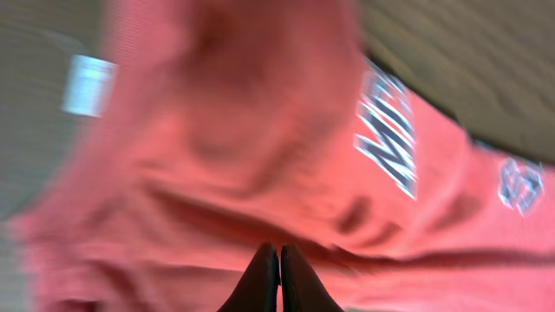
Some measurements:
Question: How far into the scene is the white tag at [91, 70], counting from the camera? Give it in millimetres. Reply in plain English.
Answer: It's roughly 152 millimetres from the lens.

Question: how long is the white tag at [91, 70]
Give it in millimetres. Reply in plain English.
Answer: It's 32 millimetres long.

